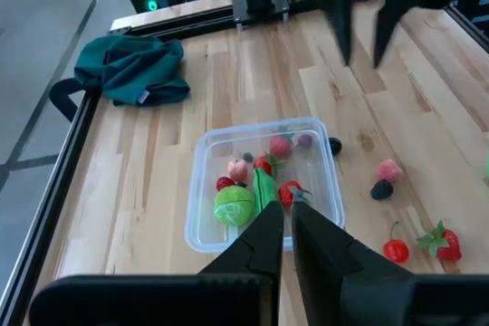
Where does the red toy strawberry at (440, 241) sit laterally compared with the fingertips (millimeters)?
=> right 179 mm
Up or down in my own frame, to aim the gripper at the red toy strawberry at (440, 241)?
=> down
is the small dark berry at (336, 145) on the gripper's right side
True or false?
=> true
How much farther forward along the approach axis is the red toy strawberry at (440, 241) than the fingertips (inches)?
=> 6.8 in
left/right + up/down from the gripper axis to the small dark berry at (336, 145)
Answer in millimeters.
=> right 94 mm, then down 64 mm
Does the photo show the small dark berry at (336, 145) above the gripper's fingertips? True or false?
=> true
